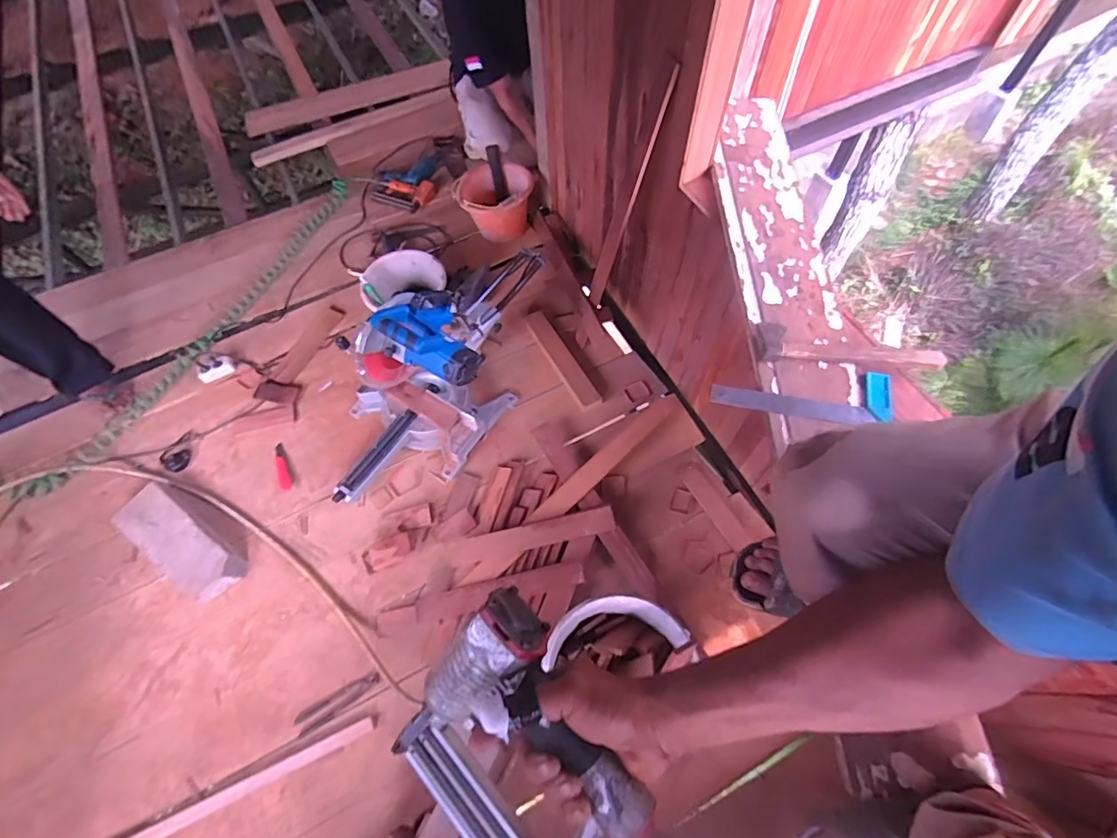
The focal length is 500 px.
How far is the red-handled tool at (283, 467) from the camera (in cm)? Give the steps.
Opposite edges: (277, 444), (288, 490)
Real size across the line of sight: about 15.2 cm
Size in the image = sqrt((288 - 277)^2 + (490 - 444)^2) = 47 px
Distance from the camera = focal length * real size / size in the image = 500 * 15.2 / 47 = 161.7 cm
